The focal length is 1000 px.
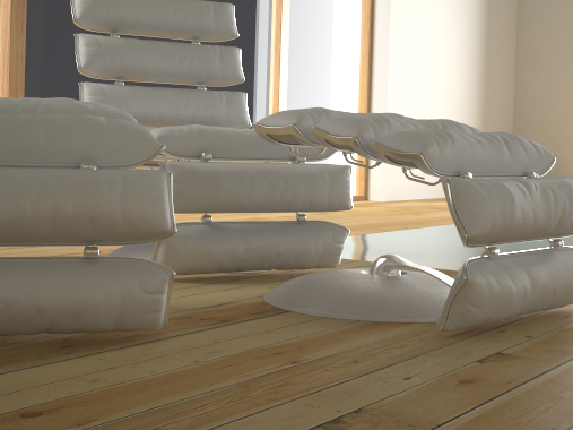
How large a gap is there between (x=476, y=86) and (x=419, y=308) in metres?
5.61

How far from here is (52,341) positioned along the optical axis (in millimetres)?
1766

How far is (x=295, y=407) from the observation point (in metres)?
1.37

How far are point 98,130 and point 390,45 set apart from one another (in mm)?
4705

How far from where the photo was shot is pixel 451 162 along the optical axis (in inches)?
77.9

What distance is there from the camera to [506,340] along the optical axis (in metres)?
1.89

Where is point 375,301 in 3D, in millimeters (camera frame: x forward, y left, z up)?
(2095, -186, -179)

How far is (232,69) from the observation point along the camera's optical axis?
3.25m

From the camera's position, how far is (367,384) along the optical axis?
1.51m

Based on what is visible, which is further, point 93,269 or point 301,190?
point 301,190

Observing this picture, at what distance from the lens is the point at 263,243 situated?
261cm

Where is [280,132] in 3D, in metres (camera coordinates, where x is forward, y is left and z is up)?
(2.14, 0.01, 0.18)

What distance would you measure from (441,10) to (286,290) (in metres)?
5.02

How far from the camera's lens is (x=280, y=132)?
2.14m

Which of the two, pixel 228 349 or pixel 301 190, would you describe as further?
pixel 301 190

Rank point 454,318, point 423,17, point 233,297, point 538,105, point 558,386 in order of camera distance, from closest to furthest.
point 558,386 → point 454,318 → point 233,297 → point 423,17 → point 538,105

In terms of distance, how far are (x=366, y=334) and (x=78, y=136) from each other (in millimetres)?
650

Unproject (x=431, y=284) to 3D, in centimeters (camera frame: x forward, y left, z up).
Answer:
(221, -32, -15)

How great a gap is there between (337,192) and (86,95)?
33.3 inches

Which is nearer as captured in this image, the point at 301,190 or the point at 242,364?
the point at 242,364

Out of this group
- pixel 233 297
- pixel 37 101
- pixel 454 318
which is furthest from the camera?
pixel 233 297

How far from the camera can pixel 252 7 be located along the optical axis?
5.37 meters

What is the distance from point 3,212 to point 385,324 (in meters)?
0.79
